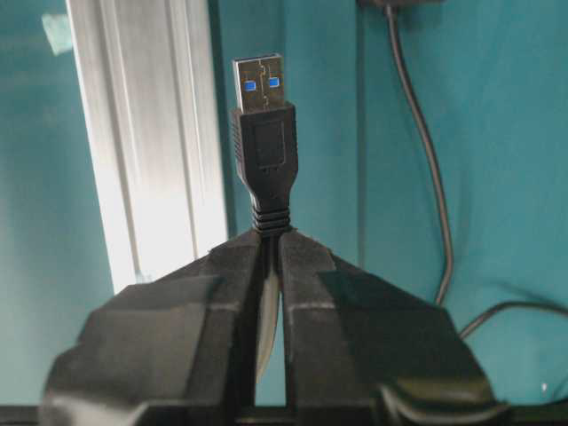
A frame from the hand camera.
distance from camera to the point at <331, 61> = 306 mm
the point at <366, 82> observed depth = 315 mm
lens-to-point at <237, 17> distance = 282 mm
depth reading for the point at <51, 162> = 279 mm
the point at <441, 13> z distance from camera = 316 mm
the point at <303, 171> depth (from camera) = 323 mm
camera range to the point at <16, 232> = 286 mm
